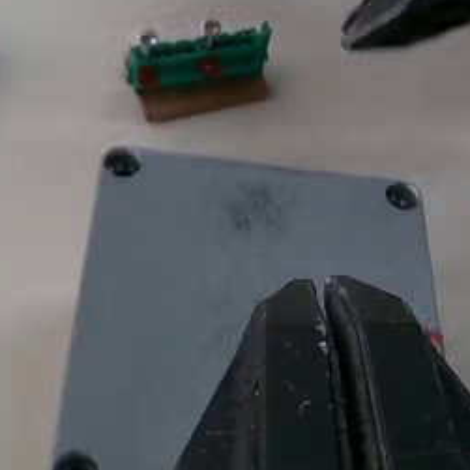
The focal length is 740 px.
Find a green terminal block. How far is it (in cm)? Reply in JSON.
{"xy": [158, 66], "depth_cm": 23.5}
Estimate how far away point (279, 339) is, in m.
0.075
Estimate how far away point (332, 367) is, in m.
0.073
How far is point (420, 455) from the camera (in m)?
0.062
